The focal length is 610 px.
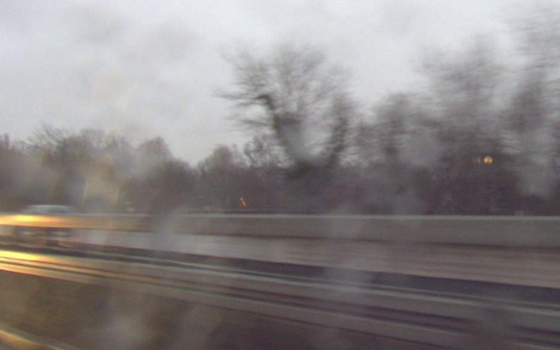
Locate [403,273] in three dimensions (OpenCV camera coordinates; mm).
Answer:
(1014, 781, 4859)

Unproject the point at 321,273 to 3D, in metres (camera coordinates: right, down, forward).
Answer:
(0.84, 1.91, 12.14)

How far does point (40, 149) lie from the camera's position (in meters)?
64.2

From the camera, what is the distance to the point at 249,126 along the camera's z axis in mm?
34513

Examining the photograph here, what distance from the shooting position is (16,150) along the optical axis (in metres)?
71.3

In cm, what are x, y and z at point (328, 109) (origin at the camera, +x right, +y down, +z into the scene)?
(267, -341, 3249)

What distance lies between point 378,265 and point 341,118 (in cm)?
2596

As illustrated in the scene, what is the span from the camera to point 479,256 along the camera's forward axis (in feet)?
12.5

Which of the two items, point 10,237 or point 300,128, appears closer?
point 10,237

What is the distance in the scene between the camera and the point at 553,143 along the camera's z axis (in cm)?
1979

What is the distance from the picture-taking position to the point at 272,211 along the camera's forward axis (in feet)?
111

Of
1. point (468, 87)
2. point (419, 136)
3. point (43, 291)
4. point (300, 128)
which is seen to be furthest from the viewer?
point (300, 128)

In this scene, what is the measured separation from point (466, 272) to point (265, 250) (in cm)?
261

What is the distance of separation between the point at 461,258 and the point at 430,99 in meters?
18.6

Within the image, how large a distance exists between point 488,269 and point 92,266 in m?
5.27

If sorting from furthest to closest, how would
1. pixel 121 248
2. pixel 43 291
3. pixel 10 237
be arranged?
pixel 10 237 > pixel 43 291 > pixel 121 248

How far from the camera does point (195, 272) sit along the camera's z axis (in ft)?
21.2

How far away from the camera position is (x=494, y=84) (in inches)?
840

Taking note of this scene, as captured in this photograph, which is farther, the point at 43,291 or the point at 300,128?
the point at 300,128

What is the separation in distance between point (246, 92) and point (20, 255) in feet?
71.5

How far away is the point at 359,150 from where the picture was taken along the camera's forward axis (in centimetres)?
3067

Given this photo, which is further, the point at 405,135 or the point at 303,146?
the point at 303,146

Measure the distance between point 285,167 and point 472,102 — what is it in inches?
504
